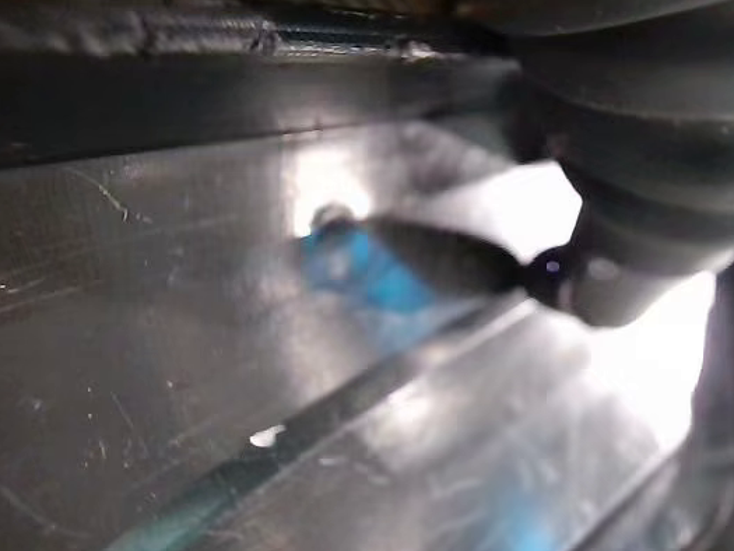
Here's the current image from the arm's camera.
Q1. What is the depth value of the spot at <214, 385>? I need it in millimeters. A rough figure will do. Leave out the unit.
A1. 71

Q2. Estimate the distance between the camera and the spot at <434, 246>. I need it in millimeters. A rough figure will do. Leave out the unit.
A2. 87

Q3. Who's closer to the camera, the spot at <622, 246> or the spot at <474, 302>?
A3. spot at <622, 246>

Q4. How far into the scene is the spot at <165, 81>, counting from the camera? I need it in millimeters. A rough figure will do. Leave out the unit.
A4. 55

